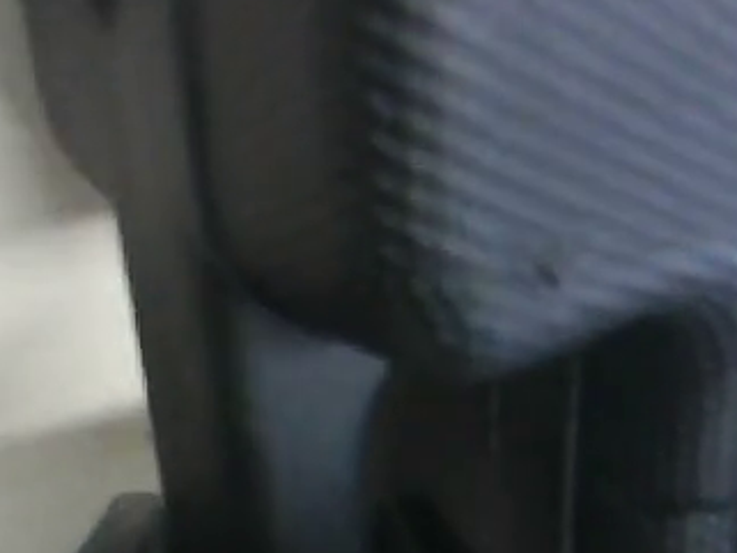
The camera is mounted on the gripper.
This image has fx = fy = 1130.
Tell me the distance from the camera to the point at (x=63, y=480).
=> approximately 14 centimetres
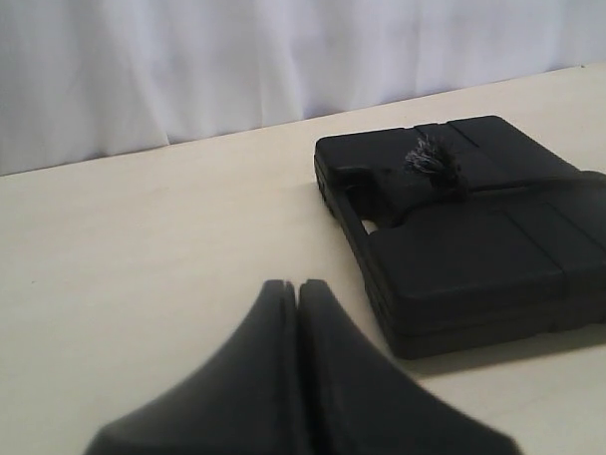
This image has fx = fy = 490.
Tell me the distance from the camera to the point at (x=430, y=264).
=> approximately 33 centimetres
